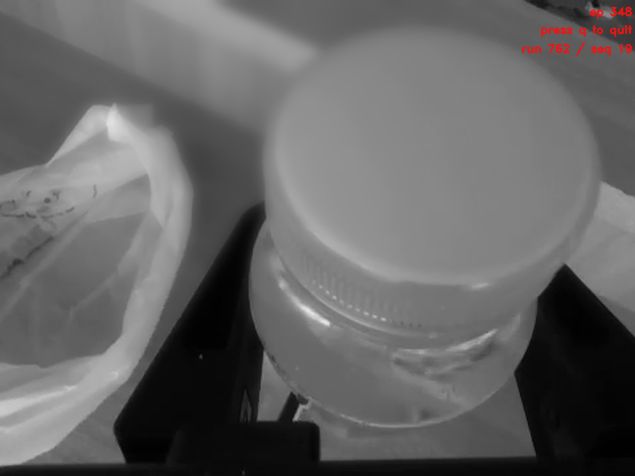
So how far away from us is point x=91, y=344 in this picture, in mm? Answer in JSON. {"answer_mm": 396}
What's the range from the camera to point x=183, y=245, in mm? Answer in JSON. {"answer_mm": 392}
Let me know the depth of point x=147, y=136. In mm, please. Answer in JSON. {"answer_mm": 421}
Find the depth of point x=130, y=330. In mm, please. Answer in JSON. {"answer_mm": 343}
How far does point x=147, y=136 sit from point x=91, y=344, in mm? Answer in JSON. {"answer_mm": 199}
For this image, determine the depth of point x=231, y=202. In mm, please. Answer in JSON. {"answer_mm": 459}
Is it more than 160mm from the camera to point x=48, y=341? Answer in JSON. {"answer": true}
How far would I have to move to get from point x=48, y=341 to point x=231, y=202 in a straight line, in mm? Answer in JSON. {"answer_mm": 209}
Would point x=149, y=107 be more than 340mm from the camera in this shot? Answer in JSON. {"answer": true}
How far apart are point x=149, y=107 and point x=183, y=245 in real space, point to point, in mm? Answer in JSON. {"answer_mm": 155}
